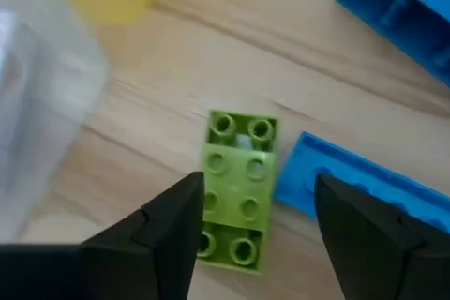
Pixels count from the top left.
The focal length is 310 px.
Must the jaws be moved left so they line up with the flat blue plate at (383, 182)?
No

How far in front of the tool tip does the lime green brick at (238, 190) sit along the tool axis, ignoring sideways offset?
About 0.6 centimeters

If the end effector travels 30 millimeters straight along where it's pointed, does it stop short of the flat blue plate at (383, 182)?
No

